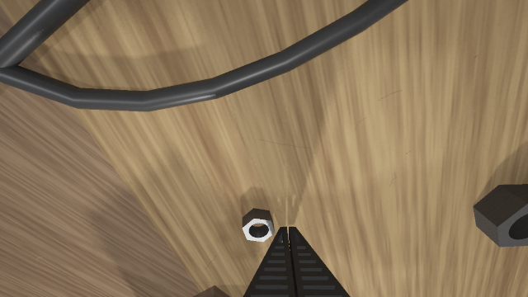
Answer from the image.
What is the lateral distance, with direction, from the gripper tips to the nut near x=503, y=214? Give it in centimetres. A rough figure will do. 9 right
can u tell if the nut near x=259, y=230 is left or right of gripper left
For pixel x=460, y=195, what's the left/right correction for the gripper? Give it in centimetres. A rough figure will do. 8 right
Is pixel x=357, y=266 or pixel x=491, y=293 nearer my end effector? pixel x=357, y=266
